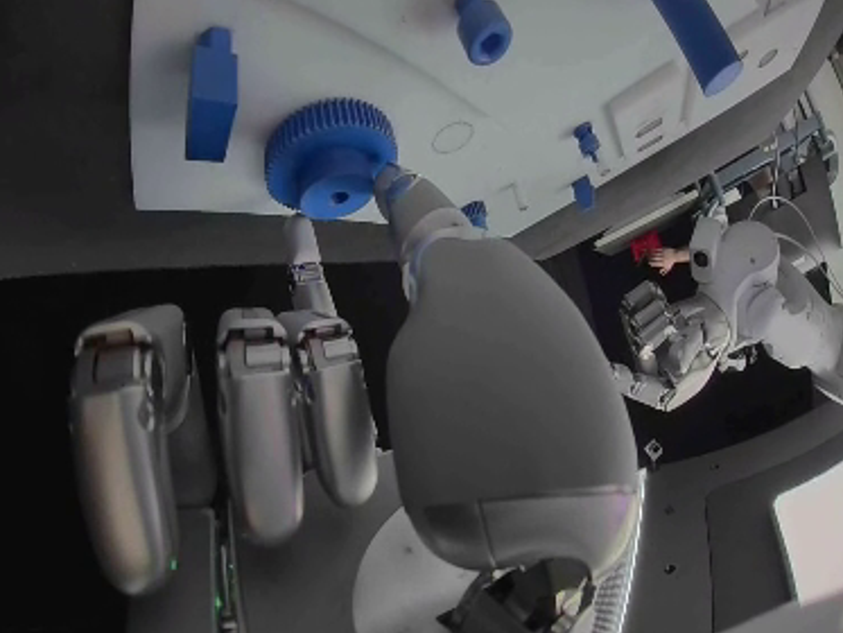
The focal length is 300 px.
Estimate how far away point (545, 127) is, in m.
0.159
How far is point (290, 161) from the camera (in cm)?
11.6
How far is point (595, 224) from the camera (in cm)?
49.9
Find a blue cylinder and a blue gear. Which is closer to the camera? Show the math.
Blue cylinder: pixel (482, 30), depth: about 6.2 cm
Blue gear: pixel (324, 161), depth: about 11.6 cm
Comparison: 6.2 < 11.6
Closer: blue cylinder
